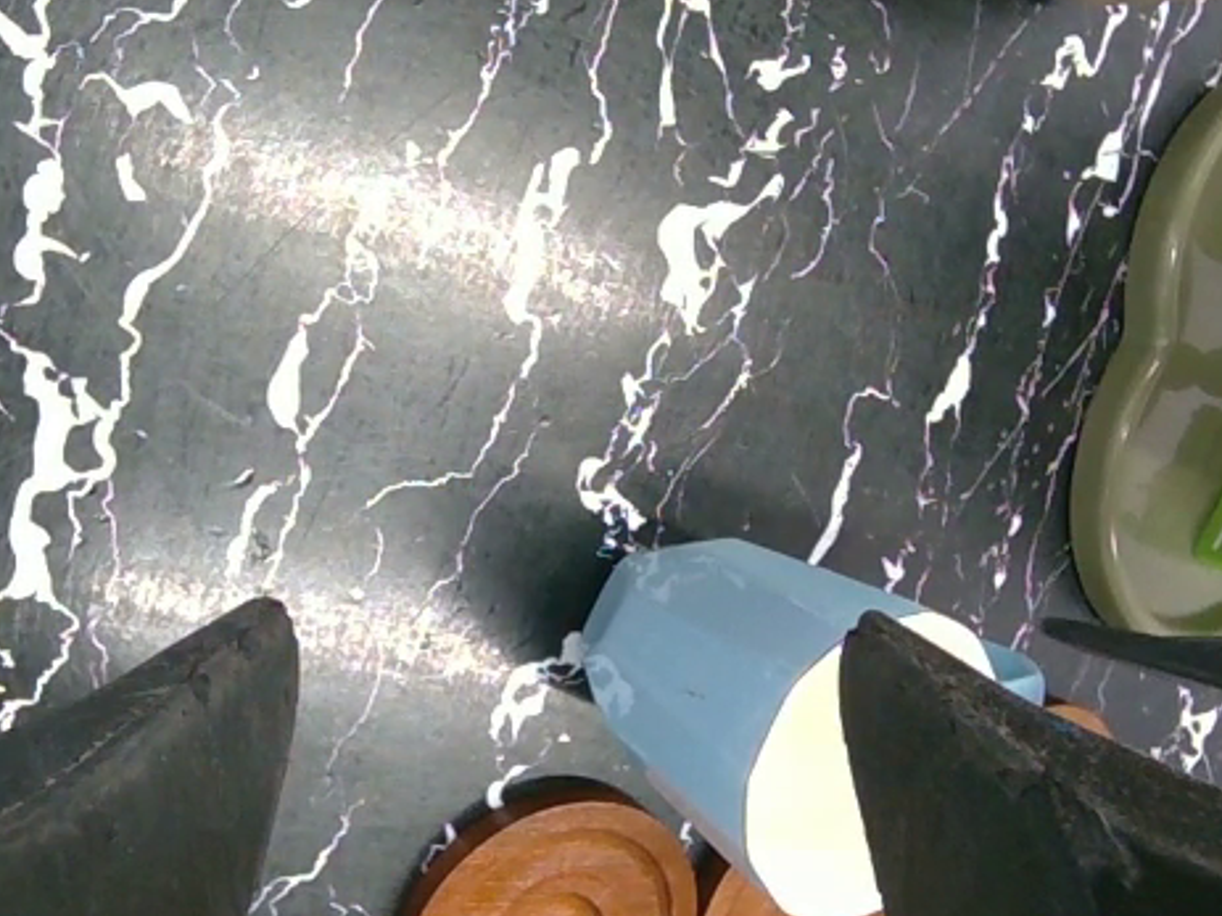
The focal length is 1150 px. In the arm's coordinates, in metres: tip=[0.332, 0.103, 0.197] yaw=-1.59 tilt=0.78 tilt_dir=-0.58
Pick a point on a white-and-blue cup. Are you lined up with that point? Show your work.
White-and-blue cup: at (721, 621)
Going straight down, the gripper lands at: (254, 405)
Error right in the image: about 0.099 m
Error up in the image: about -0.052 m
Image right, in the arm's axes = (cos(yaw), sin(yaw)) = (cos(-1.59), sin(-1.59)) = (-0.019, -1.000)
Image up, in the arm's axes = (-sin(yaw), cos(yaw)) = (1.000, -0.019)
Move = error right * image right + error up * image up = 0.099 * (-0.019, -1.000) + (-0.052) * (1.000, -0.019) = (-0.054, -0.098) m
Goal = tip + move = (0.332, 0.103) + (-0.054, -0.098) = (0.278, 0.005) m
Length of the move = sqrt((-0.054)^2 + (-0.098)^2) = 0.112 m
Lined up (within 0.02 m)? 0.112 >= 0.02, so no
